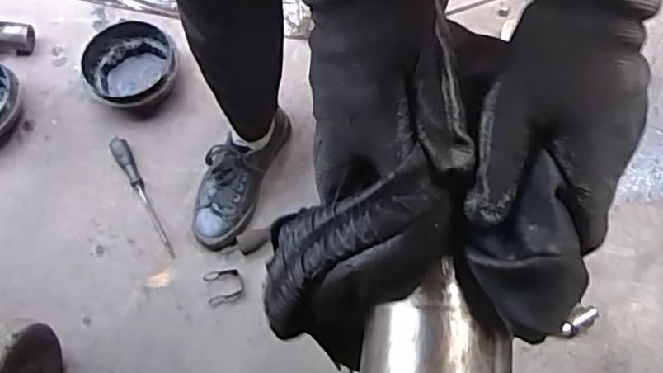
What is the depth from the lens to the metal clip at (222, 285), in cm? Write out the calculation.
Edges: (207, 290), (242, 281)
True size across the line of sight: about 5.6 cm
Size in pixels = sqrt((242 - 207)^2 + (290 - 281)^2) = 36 px
Focal length: about 620 px
Depth = focal length * true size / size in pixels = 620 * 5.6 / 36 = 96.4 cm
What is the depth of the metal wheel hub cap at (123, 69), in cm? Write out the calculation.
Edges: (80, 64), (177, 64)
True size across the line of sight: about 17.2 cm
Size in pixels = 177 - 80 = 97 px
Depth = focal length * true size / size in pixels = 620 * 17.2 / 97 = 109.9 cm
